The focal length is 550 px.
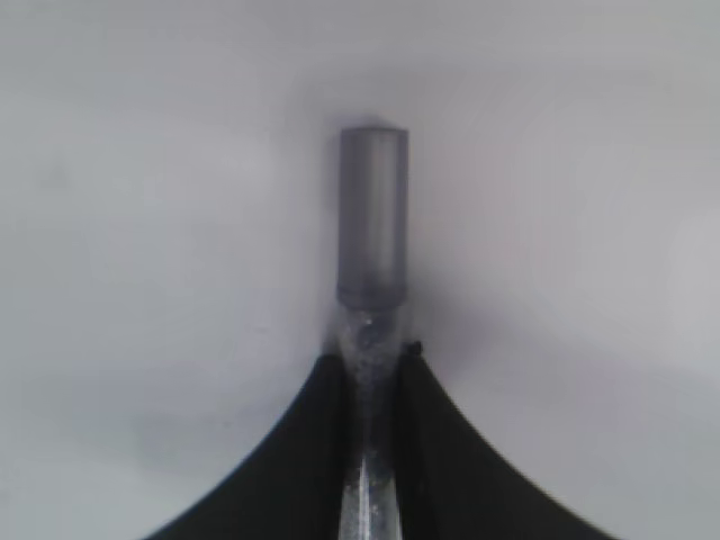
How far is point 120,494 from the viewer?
0.13 metres

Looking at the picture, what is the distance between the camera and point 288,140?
0.340ft

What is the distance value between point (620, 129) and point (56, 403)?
128mm

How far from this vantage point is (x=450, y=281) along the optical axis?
0.369ft

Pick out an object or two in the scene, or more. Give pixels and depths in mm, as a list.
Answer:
- silver colored glue pen (371,215): 102 mm

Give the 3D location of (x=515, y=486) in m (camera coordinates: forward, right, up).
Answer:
(0.073, 0.020, -0.031)

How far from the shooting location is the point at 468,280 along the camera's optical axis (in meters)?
0.11

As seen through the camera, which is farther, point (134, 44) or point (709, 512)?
point (709, 512)

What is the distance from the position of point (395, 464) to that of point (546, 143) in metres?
0.07

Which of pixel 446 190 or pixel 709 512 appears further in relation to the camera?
pixel 709 512

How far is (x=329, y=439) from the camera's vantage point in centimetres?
8.6

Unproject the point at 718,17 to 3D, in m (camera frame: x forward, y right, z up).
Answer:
(0.097, 0.062, 0.041)

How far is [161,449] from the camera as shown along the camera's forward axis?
0.408 feet

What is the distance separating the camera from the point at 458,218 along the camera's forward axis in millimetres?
108

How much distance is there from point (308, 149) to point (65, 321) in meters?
0.06

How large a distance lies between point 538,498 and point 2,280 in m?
0.11

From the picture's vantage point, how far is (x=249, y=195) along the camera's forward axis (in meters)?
0.11
